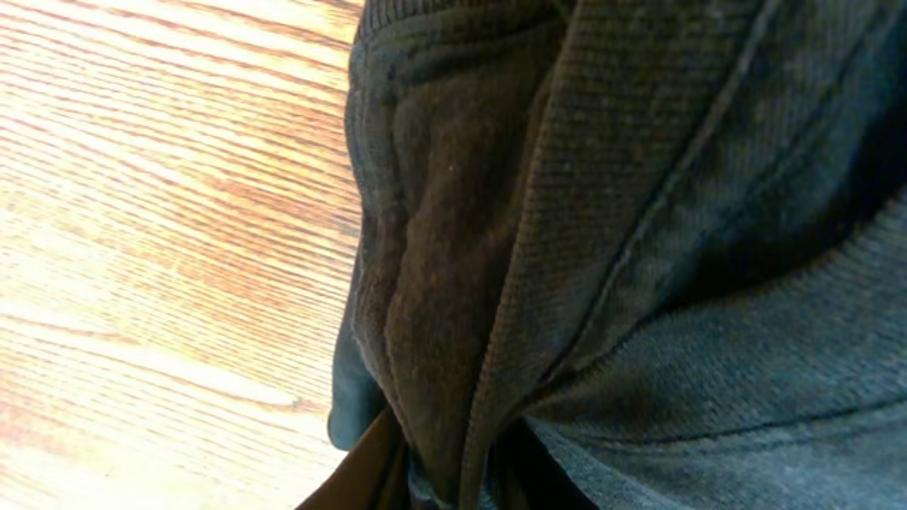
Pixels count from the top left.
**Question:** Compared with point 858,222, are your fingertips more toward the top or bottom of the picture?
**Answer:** bottom

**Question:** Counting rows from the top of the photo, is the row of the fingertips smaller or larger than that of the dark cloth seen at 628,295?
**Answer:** larger

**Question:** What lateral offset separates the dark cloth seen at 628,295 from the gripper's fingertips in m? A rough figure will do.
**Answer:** 0.04 metres right

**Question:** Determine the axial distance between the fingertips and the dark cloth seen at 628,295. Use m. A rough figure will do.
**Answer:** 0.03 metres

